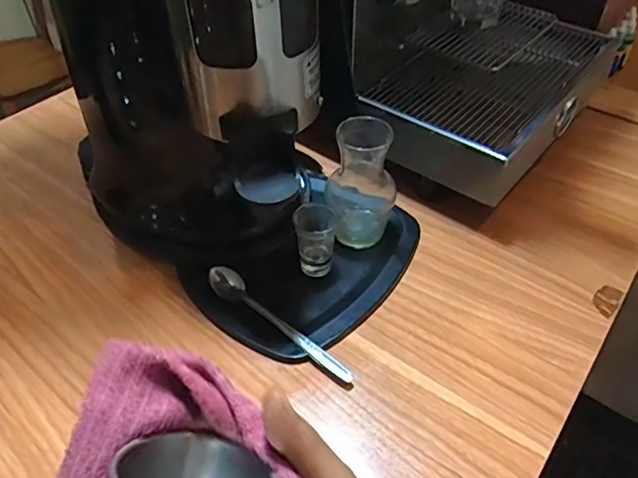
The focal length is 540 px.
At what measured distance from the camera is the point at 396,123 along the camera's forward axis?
0.60 meters

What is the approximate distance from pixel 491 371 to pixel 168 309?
314 mm

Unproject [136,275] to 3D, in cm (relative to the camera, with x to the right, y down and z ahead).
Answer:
(-19.0, 3.9, 56.5)

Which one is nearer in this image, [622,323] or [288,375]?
[288,375]

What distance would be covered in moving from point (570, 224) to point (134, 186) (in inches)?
18.99

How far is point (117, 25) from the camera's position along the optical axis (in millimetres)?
476

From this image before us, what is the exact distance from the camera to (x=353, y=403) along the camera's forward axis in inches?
18.02

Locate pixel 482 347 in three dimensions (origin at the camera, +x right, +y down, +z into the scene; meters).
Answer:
(0.152, 0.101, 0.495)

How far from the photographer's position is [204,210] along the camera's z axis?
58.3 centimetres

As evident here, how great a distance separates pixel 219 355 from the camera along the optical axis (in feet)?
1.63

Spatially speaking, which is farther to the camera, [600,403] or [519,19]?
[600,403]

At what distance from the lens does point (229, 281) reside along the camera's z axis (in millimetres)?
538

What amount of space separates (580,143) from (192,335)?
0.56m

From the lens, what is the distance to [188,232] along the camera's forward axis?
58.6 cm

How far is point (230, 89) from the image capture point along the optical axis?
434 mm

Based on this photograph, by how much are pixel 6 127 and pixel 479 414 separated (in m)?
0.70

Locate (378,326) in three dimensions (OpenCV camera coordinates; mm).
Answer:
(57, 84, 517)

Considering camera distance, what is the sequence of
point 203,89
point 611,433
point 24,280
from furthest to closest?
point 611,433 → point 24,280 → point 203,89

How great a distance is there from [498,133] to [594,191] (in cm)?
14.6

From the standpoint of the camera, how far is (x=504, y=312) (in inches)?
20.67

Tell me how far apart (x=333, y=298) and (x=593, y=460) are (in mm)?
1205

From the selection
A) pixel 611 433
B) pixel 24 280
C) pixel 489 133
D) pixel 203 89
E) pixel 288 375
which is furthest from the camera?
pixel 611 433

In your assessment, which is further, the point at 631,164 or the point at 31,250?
the point at 631,164
